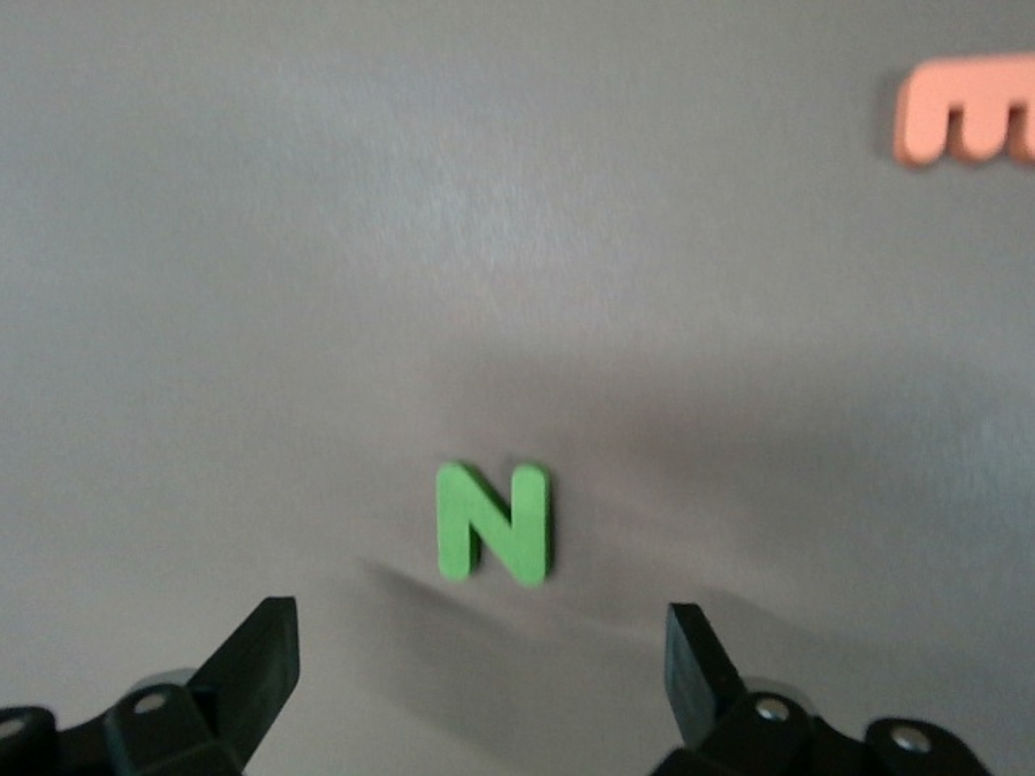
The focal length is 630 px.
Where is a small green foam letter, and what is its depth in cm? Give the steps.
Location: (473, 513)
Edges: (439, 524), (549, 524)
Span in the image = 549 - 439 = 110 px
Actual span ≈ 3.0 cm
Depth = focal length · actual span / span in the image = 630 · 3.0 / 110 = 17.2 cm
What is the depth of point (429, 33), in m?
0.16
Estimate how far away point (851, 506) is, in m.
0.15
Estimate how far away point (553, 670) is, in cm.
17.3
